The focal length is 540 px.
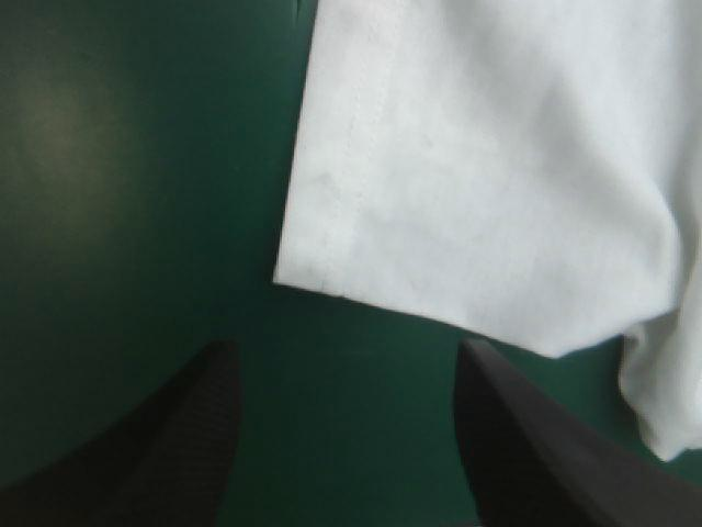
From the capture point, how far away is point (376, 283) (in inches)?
6.09

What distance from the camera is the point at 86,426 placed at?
6.36 inches

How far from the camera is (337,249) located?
15.1 centimetres

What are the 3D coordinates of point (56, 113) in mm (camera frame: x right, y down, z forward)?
(-72, -31, 137)

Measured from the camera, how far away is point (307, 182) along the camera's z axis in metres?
0.14

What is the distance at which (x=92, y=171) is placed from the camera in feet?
0.47

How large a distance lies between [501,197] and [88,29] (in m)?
0.11

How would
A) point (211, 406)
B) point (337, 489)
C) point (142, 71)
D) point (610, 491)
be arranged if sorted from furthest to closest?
point (337, 489), point (142, 71), point (211, 406), point (610, 491)

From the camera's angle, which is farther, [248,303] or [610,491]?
[248,303]

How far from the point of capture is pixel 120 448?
7.6cm

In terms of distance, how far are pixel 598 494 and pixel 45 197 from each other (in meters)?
0.14

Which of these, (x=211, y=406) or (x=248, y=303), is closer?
(x=211, y=406)

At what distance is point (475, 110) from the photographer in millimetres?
144

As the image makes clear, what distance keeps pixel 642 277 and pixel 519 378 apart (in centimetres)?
8.1

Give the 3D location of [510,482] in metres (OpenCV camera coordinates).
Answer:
(0.026, 0.039, 0.087)

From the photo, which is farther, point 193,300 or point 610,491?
point 193,300

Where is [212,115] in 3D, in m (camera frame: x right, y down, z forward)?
(-0.035, -0.031, 0.140)

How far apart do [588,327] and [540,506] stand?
96 mm

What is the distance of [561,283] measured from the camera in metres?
0.16

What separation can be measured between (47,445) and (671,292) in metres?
0.19

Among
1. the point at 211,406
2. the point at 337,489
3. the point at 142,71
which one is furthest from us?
the point at 337,489

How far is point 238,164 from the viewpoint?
144 millimetres
